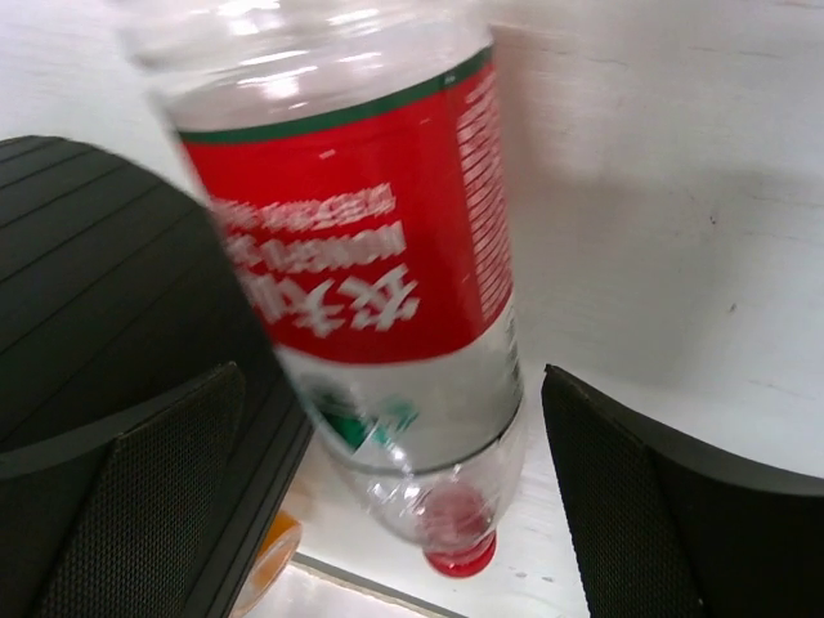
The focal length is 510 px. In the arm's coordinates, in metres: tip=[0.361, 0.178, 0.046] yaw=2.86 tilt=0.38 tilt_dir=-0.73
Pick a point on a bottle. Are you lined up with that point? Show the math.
Bottle: pixel (332, 121)
Spot straight below the gripper: (391, 372)
Offset right in the image ≈ 0.003 m
Offset up in the image ≈ 0.083 m
Image right, in the arm's axes = (cos(yaw), sin(yaw)) = (cos(2.86), sin(2.86)) = (-0.961, 0.278)
Image up, in the arm's axes = (-sin(yaw), cos(yaw)) = (-0.278, -0.961)
Move = offset right × image right + offset up × image up = 0.003 × (-0.961, 0.278) + 0.083 × (-0.278, -0.961) = (-0.026, -0.079) m
Goal = tip + move = (0.361, 0.178) + (-0.026, -0.079) = (0.335, 0.099) m
Distance to move = √((-0.026)² + (-0.079)²) = 0.083 m
Lined up (within 0.02 m)? 0.083 ≥ 0.02, so no
